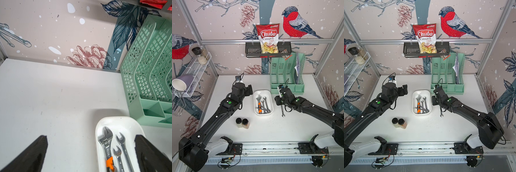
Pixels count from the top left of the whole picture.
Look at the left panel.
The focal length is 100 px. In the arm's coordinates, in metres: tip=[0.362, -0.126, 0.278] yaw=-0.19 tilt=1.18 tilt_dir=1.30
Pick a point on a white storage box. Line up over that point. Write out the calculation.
White storage box: at (117, 119)
Where the gripper would land: (74, 161)
Error right in the picture ≈ 0.138 m
Error up in the picture ≈ 0.110 m
Picture right, in the arm's axes = (cos(yaw), sin(yaw)) = (cos(-0.19), sin(-0.19)) = (0.982, -0.189)
Picture up, in the arm's axes = (-sin(yaw), cos(yaw)) = (0.189, 0.982)
Move = error right × picture right + error up × picture up = 0.138 × (0.982, -0.189) + 0.110 × (0.189, 0.982) = (0.156, 0.082) m
Goal = tip + move = (0.362, -0.126) + (0.156, 0.082) = (0.518, -0.044) m
Distance to move = √(0.156² + 0.082²) = 0.176 m
Lined up already (within 0.02 m)? 0.176 ≥ 0.02, so no
